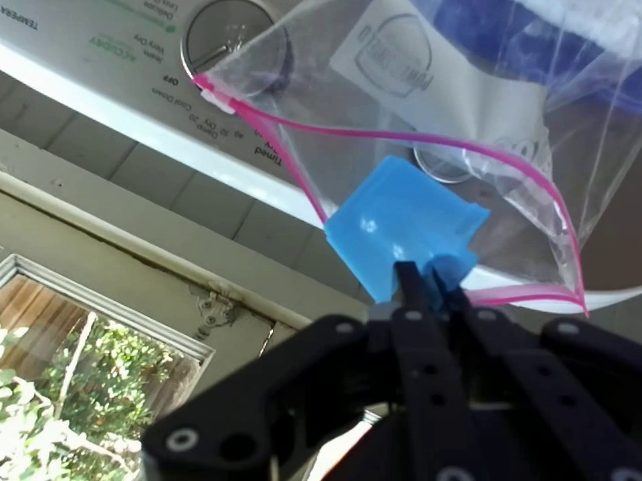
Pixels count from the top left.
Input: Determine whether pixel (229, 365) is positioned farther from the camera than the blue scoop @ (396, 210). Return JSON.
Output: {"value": true}
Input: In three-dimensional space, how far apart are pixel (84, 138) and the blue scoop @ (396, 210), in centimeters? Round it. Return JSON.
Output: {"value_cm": 56}
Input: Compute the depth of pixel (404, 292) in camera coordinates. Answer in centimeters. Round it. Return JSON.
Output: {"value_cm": 15}
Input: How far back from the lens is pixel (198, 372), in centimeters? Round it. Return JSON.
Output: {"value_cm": 53}
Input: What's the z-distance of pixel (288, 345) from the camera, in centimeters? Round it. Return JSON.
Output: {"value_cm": 11}
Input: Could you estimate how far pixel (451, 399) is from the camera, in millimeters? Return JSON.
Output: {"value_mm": 88}
